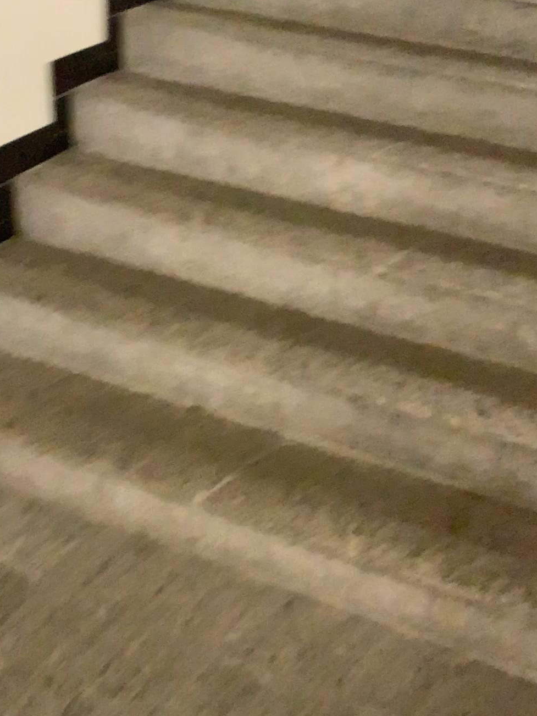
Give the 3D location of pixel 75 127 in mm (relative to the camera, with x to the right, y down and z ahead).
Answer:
(-557, -663, 2482)

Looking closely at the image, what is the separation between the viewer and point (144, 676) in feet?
5.23

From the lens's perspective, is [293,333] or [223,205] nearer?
[293,333]

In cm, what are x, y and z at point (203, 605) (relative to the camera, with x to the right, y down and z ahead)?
(-13, 50, 175)

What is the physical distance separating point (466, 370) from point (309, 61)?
1.06 meters

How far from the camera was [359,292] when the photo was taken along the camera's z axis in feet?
6.88

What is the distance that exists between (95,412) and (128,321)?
0.76 ft

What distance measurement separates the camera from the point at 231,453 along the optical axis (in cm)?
193

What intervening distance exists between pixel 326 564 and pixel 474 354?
64cm

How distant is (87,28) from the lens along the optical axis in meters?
2.47

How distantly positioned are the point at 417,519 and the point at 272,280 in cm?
69

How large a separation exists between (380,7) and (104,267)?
1.19m

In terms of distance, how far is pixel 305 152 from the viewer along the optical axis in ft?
7.62

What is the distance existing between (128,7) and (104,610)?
6.08 feet

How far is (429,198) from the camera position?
2216mm

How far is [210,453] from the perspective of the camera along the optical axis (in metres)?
1.92

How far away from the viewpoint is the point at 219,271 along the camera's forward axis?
2191 millimetres

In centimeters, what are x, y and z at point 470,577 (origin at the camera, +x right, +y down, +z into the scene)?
(39, 42, 169)

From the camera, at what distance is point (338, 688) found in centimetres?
162
